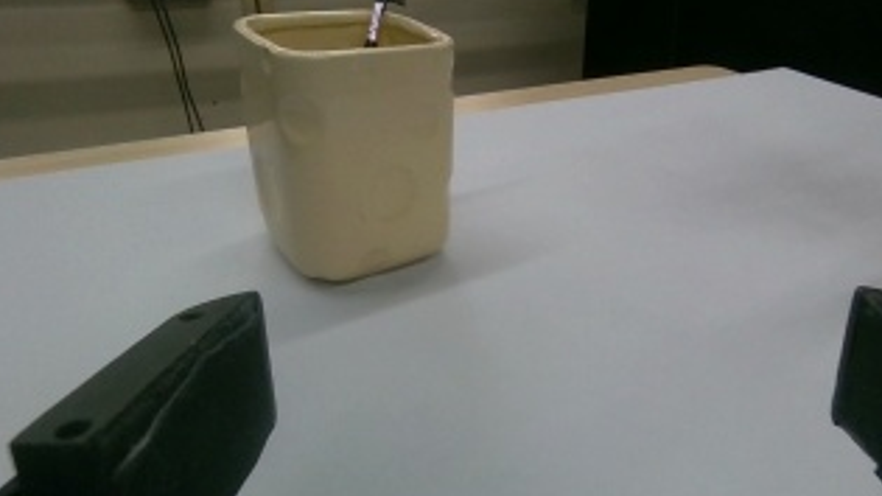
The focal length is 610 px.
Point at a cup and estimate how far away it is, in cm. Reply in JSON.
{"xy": [345, 102], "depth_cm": 24.2}
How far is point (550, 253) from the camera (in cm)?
33.0
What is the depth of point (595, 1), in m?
1.434
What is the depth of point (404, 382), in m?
0.242
